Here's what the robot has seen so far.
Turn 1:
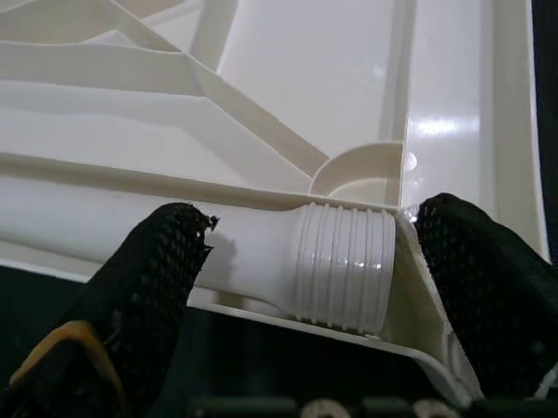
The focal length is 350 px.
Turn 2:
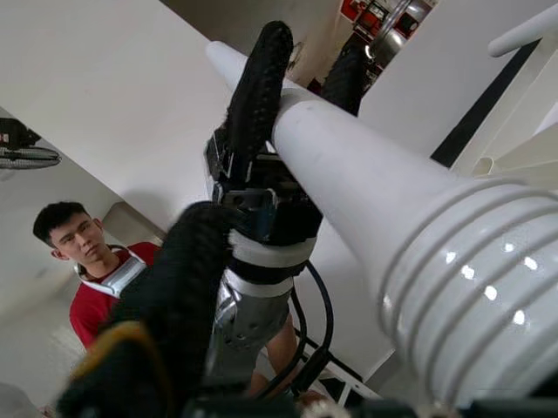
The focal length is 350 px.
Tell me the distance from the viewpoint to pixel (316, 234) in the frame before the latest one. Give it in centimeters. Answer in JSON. {"estimate_cm": 10.2}
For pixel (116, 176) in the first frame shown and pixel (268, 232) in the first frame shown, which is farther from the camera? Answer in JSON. {"estimate": "pixel (116, 176) in the first frame shown"}
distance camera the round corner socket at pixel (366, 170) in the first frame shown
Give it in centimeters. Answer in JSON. {"estimate_cm": 12.7}
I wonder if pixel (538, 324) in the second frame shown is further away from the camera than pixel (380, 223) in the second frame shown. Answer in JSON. {"estimate": false}
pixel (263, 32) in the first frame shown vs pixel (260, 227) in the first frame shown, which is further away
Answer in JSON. {"estimate": "pixel (263, 32) in the first frame shown"}
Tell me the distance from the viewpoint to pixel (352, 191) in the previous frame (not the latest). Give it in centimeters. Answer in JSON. {"estimate_cm": 12.8}
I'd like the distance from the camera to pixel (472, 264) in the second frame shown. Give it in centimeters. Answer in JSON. {"estimate_cm": 7.8}
